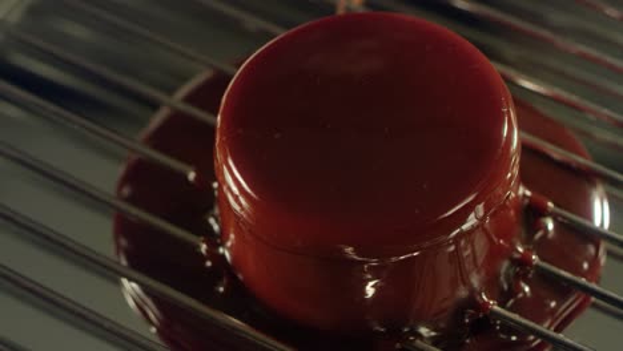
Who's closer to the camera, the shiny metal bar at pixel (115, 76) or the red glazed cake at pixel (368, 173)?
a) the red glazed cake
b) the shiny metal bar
a
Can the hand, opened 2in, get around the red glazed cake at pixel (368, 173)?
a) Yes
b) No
b
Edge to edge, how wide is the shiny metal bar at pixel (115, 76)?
0.1in
